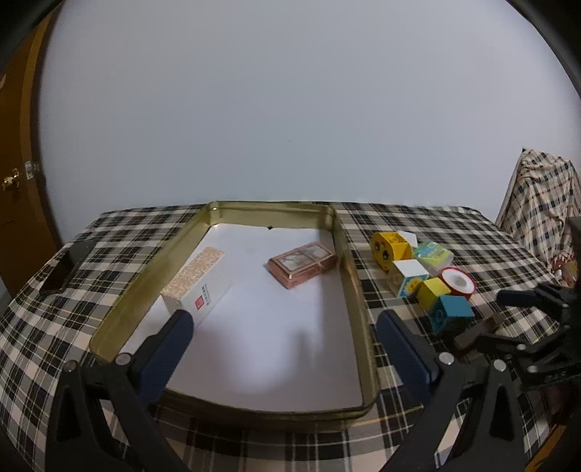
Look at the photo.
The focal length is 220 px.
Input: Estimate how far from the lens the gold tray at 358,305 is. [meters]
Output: 0.173 meters.
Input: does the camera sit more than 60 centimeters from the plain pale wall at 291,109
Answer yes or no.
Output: No.
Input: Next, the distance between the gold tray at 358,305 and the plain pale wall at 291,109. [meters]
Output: 0.397 meters.
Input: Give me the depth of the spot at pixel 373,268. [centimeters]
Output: 28.2 centimeters.
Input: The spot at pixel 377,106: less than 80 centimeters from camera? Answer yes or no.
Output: Yes.
